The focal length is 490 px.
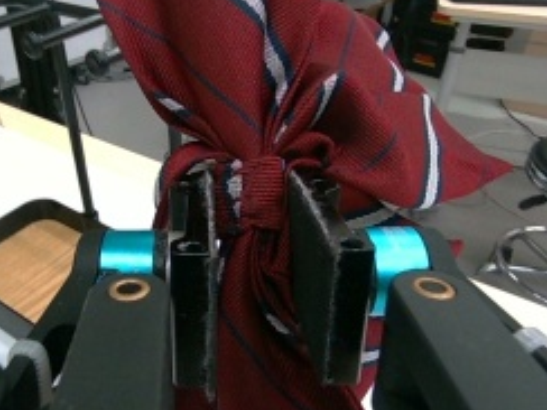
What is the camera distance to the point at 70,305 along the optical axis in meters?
0.071

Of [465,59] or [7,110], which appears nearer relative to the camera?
[7,110]

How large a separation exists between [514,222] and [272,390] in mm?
1691

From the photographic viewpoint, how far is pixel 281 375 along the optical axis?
100 mm

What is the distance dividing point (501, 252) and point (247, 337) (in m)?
1.312

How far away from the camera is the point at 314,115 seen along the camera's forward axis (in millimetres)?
108

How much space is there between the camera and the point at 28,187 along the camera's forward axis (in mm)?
437

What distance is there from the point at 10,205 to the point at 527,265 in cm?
131.7

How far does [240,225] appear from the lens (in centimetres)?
10.1

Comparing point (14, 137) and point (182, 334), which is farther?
point (14, 137)

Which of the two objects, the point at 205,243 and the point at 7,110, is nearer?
the point at 205,243

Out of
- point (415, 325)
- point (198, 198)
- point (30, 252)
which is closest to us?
point (415, 325)

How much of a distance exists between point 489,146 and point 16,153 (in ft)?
6.341

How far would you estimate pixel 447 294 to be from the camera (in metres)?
0.072

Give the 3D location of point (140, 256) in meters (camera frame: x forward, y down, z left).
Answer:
(0.081, 0.009, 0.023)

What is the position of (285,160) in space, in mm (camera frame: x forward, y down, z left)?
(109, -10, -2)

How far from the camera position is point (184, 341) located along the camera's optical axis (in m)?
0.078

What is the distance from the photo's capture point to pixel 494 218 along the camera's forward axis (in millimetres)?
1641

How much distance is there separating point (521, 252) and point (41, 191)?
1.324 metres

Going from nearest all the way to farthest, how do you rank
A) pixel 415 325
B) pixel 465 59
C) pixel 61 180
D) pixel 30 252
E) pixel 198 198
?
1. pixel 415 325
2. pixel 198 198
3. pixel 30 252
4. pixel 61 180
5. pixel 465 59

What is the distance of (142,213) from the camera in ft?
1.376

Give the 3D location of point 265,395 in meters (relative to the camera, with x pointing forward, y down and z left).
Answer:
(0.102, 0.039, 0.002)

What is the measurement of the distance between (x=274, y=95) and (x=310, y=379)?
59mm
